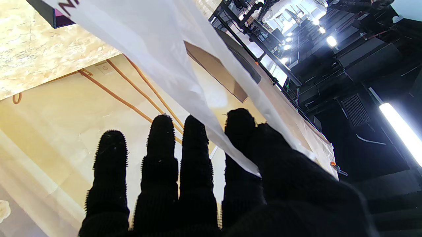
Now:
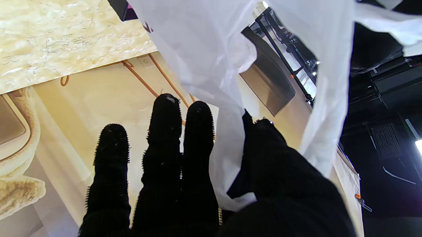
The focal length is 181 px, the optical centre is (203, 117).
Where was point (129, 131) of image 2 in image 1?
[95, 139]
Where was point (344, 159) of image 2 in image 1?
[316, 132]
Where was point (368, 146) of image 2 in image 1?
[341, 118]
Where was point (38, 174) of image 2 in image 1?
[0, 196]
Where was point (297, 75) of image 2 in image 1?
[261, 61]
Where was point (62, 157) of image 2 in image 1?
[24, 174]
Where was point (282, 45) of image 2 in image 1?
[244, 35]
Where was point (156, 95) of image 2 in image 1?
[120, 100]
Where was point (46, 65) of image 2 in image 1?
out of view
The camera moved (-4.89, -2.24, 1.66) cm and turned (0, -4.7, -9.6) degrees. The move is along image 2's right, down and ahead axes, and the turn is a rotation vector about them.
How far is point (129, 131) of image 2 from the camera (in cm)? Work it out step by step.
In image 1: (95, 139)
Lens distortion: small
Corrected for the turn = (95, 139) rotated by (0, 4.7, 9.6) degrees = (112, 122)
Shift in x = 112 - 129 = -17 px
Pixels from centre = 112 - 203 = -91 px
Depth = (focal length · move right - pixels from centre · move ahead) / shift = (181 · (-4.89) - (-91) · 1.66) / (-17) = (-885.09 - (-151.06)) / (-17) = -734.03 / (-17) = 43.2 cm
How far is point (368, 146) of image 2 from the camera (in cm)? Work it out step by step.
In image 1: (341, 118)
Lens distortion: small
Corrected for the turn = (341, 118) rotated by (0, 4.7, 9.6) degrees = (364, 144)
Shift in x = 364 - 368 = -4 px, too small to triangulate
Depth ≈ 206.4 cm
